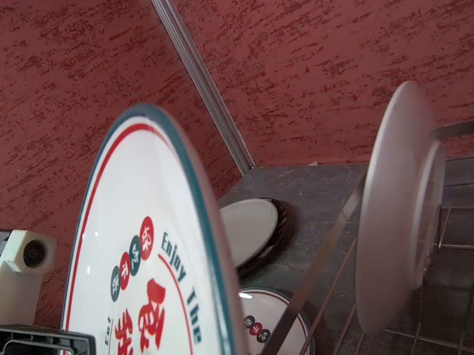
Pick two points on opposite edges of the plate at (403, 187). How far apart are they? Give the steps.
Real span ≈ 17.5 cm
Opposite edges: (381, 329), (419, 86)
Span in pixels = √((419 - 381)² + (329 - 86)²) = 246 px
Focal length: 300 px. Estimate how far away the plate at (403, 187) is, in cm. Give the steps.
Distance from the camera = focal length · real span / span in pixels = 300 · 17.5 / 246 = 21.3 cm
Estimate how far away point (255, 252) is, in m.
0.467
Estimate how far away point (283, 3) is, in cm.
51.2
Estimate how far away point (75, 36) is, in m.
0.654
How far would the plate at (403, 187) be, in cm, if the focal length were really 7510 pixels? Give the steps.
Distance from the camera = focal length · real span / span in pixels = 7510 · 17.5 / 246 = 534.2 cm
